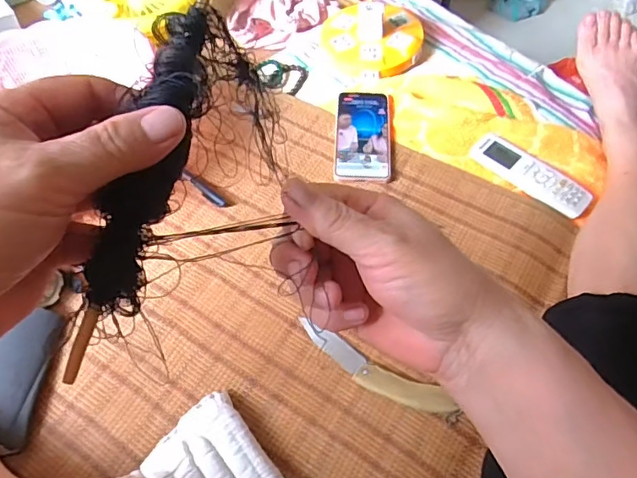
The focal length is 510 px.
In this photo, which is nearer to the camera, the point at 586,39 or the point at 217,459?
the point at 217,459

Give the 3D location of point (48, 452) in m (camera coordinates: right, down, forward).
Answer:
(-0.273, 0.216, 0.512)

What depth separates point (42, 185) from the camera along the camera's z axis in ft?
0.543

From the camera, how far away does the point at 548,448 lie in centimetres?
23.5

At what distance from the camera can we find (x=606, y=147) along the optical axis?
0.679m

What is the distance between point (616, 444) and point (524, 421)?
0.038 metres

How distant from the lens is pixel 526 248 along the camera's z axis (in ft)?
2.043

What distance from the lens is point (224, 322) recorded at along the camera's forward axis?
58.1cm

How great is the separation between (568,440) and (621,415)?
0.027 m

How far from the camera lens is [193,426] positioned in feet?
1.656

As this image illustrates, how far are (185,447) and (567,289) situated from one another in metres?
0.453

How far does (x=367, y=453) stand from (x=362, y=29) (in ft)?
1.993

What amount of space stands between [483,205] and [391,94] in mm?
224

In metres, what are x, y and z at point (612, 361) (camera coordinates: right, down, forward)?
(0.279, 0.116, 0.480)

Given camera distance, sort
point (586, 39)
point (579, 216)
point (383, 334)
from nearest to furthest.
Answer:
point (383, 334) → point (579, 216) → point (586, 39)

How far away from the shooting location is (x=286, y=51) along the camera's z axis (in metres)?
0.843

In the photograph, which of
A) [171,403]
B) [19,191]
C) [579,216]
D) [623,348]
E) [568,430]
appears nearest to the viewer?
[19,191]

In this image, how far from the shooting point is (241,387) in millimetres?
544

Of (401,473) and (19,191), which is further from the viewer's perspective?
(401,473)

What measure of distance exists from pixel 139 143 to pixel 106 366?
1.438 ft

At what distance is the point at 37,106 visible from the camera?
0.198 meters

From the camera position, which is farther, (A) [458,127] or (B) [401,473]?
(A) [458,127]

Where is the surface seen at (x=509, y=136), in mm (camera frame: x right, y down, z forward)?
(272, -147, 723)
